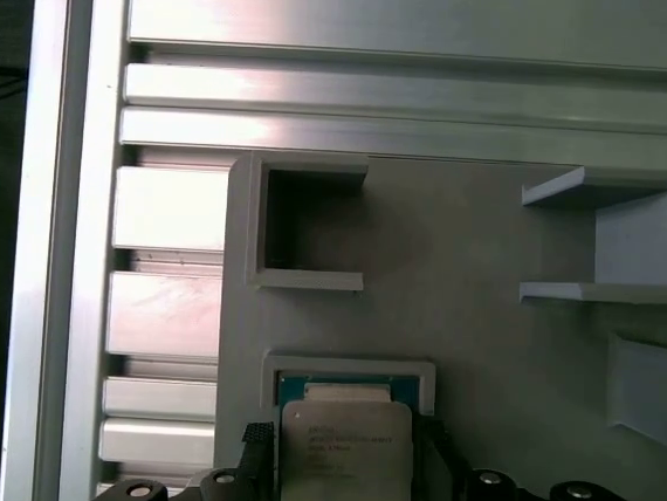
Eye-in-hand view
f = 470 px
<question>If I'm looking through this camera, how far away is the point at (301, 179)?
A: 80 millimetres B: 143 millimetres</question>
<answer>B</answer>
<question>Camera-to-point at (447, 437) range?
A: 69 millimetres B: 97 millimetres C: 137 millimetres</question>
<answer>C</answer>
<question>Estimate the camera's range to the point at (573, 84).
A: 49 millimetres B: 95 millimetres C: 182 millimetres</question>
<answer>C</answer>
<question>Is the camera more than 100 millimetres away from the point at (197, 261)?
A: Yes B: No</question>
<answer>A</answer>
